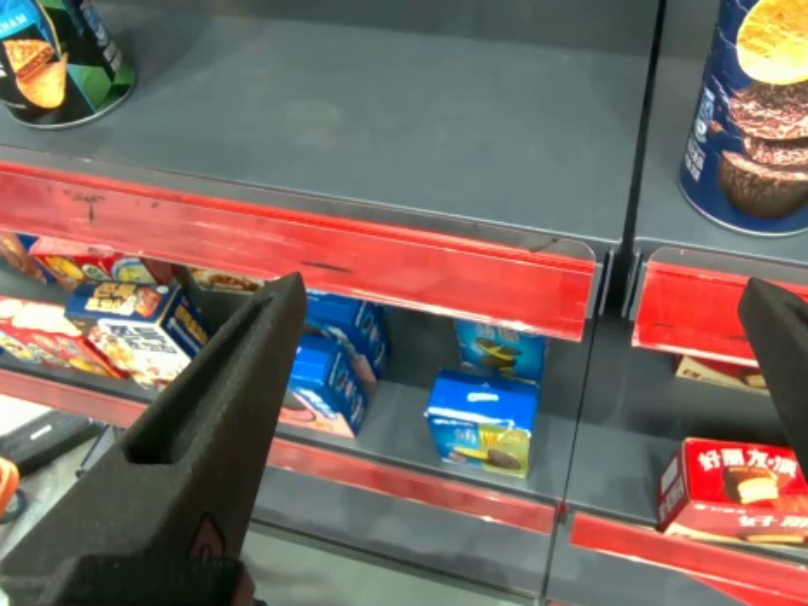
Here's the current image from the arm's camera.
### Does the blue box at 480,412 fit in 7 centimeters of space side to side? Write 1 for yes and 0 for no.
0

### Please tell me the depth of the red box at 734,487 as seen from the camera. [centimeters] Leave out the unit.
48.3

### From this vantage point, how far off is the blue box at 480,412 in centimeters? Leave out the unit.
51.0

